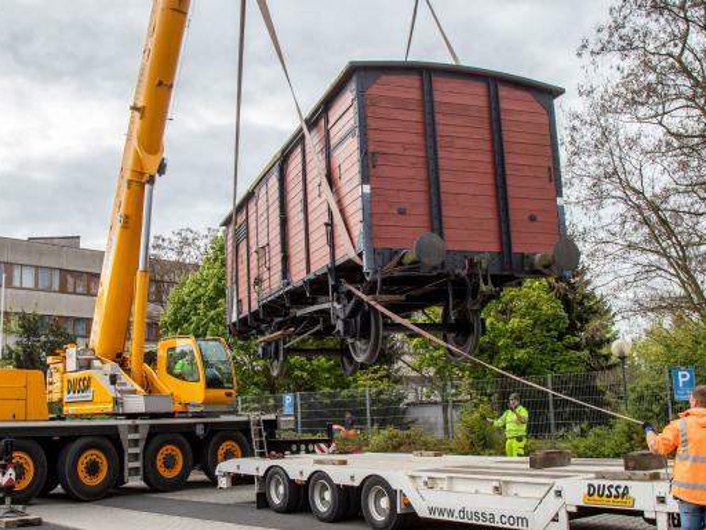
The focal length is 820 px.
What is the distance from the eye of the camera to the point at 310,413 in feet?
71.0

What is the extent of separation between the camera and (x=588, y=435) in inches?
622

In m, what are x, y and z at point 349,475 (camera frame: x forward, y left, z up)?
(9.65, 0.04, -2.49)

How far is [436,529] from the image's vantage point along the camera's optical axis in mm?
9607

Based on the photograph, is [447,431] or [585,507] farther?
[447,431]

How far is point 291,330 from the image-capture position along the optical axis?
13.1 meters

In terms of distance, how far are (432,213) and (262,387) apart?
72.4 ft

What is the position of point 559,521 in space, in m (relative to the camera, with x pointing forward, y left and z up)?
(7.13, -1.78, -2.21)

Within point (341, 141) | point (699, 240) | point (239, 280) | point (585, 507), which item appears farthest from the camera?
point (699, 240)

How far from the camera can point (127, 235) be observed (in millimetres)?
14595

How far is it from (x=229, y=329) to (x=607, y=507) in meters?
8.97

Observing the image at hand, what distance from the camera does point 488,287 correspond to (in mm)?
9400

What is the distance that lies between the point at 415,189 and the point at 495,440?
8.97 metres

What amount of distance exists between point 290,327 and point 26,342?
2450 centimetres

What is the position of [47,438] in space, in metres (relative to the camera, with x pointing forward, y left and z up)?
(13.27, 5.08, -2.87)

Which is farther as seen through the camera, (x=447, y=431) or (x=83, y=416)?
(x=447, y=431)

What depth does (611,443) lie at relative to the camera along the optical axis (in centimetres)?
1477

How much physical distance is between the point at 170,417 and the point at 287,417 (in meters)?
2.74

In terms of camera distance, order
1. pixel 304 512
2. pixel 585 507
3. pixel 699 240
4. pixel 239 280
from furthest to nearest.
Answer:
pixel 699 240
pixel 239 280
pixel 304 512
pixel 585 507

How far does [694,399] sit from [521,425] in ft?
23.6

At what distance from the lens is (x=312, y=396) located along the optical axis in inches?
858

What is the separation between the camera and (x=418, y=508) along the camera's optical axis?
28.1 feet

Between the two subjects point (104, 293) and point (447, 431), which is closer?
point (104, 293)
